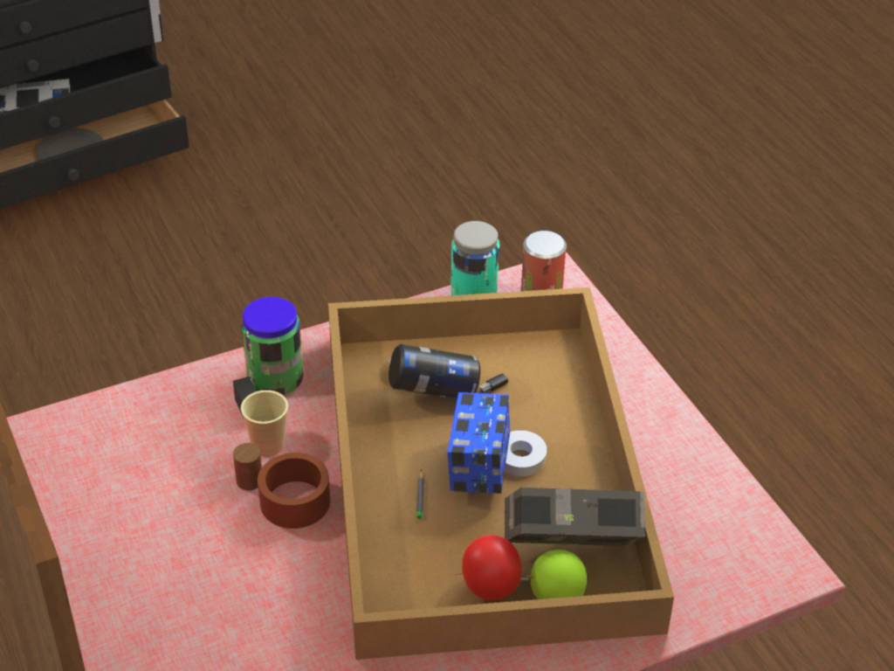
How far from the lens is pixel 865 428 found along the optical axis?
342.1cm

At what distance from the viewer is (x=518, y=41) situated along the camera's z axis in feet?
15.04

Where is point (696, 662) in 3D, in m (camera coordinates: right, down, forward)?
(0.469, 0.616, 2.956)

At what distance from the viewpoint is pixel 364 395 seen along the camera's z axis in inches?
91.44

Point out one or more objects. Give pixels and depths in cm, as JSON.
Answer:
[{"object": "can", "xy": [433, 371], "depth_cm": 225.5}, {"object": "pencil", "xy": [420, 496], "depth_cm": 216.5}]

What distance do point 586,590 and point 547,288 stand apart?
1.799ft

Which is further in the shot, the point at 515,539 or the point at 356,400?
the point at 356,400

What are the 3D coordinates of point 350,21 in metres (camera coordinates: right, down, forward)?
(-0.286, -0.931, 4.657)

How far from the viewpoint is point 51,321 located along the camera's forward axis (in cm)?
364.9

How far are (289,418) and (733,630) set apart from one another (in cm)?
70.7

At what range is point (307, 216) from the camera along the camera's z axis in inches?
155.79

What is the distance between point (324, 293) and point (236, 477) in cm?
158.2

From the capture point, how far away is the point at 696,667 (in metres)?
2.95

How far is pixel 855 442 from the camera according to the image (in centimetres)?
338.9

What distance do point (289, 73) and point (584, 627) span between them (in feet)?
9.09

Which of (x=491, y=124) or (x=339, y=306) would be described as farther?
(x=491, y=124)

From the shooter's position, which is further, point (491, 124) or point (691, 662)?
point (491, 124)

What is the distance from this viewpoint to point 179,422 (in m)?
2.28
